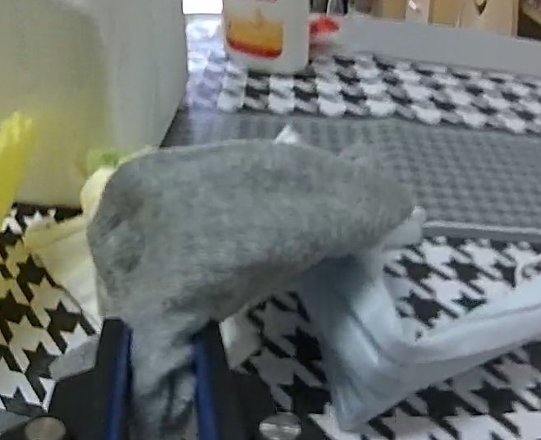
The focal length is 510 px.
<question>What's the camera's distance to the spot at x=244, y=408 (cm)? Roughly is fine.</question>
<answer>Looking through the camera, the spot at x=244, y=408 is about 9 cm away.</answer>
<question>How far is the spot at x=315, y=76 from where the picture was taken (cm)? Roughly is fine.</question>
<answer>Seen from the camera, the spot at x=315, y=76 lies at a depth of 39 cm.</answer>
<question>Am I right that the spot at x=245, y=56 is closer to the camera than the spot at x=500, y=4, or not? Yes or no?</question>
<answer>yes</answer>
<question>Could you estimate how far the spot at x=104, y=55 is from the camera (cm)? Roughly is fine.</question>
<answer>The depth at the spot at x=104, y=55 is 19 cm.</answer>
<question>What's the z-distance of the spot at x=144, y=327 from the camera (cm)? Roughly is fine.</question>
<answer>The photo places the spot at x=144, y=327 at a depth of 11 cm.</answer>
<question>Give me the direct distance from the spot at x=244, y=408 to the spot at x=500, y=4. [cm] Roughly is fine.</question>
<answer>Measured in 3D, the distance from the spot at x=244, y=408 to the spot at x=500, y=4 is 96 cm.</answer>
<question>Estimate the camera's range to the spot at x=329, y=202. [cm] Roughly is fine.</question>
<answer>Relative to the camera, the spot at x=329, y=202 sits at a depth of 13 cm.</answer>
